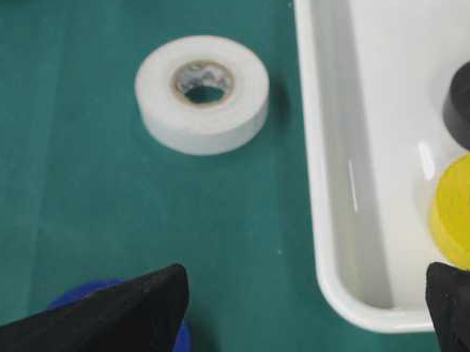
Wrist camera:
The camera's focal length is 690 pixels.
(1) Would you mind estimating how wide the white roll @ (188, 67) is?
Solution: about 7.4 cm
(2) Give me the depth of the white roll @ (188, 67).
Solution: about 40.9 cm
